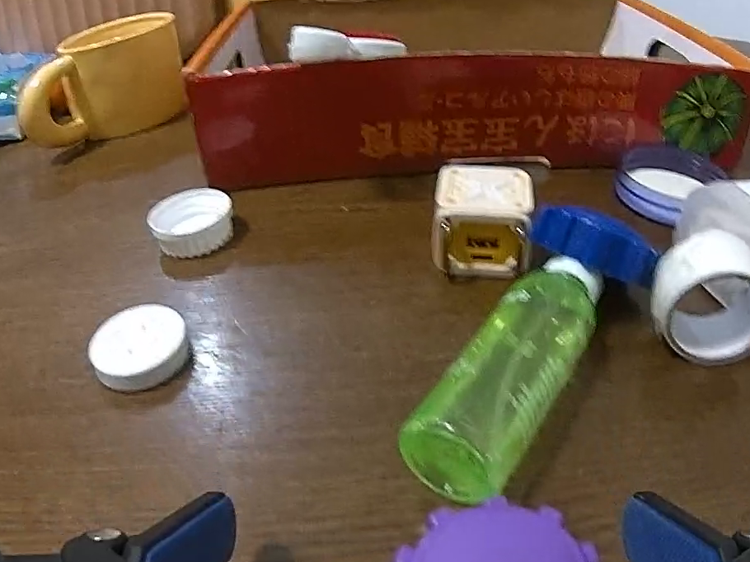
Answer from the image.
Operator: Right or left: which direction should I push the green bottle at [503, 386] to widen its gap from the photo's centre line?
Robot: right
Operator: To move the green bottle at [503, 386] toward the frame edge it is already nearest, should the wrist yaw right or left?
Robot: left
